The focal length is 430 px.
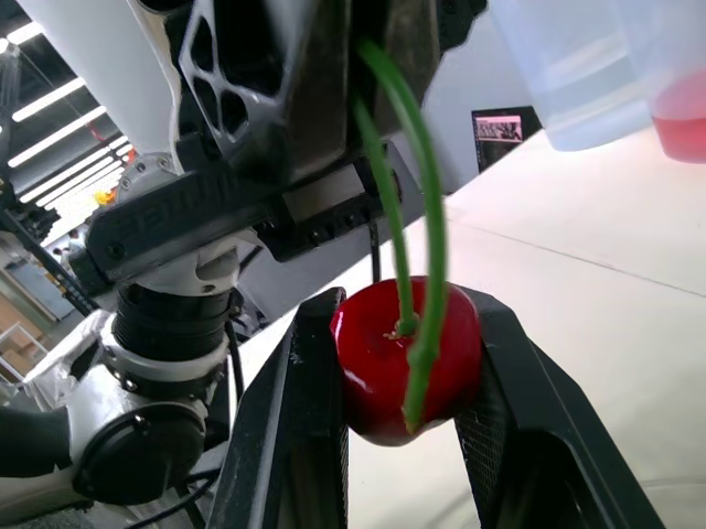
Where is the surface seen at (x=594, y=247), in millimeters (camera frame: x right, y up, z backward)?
(241, 17, -422)

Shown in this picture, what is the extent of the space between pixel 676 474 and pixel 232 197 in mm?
272

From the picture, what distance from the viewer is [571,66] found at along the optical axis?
0.544m

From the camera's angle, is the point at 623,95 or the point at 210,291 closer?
the point at 210,291

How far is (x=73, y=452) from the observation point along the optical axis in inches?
8.83

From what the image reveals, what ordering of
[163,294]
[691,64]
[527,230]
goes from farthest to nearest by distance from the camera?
[527,230] > [691,64] > [163,294]

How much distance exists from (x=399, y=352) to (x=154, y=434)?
209mm

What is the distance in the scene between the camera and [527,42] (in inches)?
21.94

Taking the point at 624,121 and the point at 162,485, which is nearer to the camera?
the point at 162,485

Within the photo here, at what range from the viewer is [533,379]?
0.062m

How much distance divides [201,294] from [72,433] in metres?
0.106

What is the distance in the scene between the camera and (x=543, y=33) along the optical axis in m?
0.534

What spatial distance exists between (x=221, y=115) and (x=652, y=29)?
0.488 m

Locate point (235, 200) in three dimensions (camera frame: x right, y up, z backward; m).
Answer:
(-0.029, 0.016, -0.108)

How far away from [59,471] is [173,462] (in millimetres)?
55

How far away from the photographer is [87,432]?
0.223m

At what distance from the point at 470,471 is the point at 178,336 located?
0.185 m

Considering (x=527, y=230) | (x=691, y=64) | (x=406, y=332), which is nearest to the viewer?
(x=406, y=332)

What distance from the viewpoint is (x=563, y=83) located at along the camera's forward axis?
56.6 cm

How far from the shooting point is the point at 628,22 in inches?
16.59

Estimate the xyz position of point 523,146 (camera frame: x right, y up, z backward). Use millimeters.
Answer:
(298, 204, -739)

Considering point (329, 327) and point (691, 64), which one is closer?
point (329, 327)

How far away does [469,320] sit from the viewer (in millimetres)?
68
